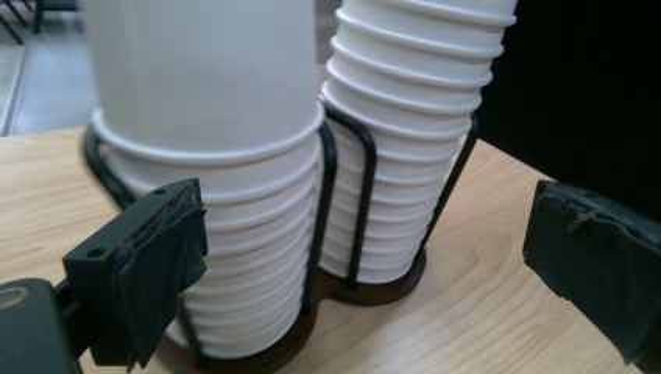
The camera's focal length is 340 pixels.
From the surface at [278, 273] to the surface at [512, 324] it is 0.180 metres.
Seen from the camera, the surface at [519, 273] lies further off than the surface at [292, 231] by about 0.127 metres.
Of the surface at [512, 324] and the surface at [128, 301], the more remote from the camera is the surface at [512, 324].
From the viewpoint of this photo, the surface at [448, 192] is 0.230 metres away.
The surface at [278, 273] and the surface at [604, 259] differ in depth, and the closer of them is the surface at [604, 259].
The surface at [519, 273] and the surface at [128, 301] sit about 0.294 metres from each other.
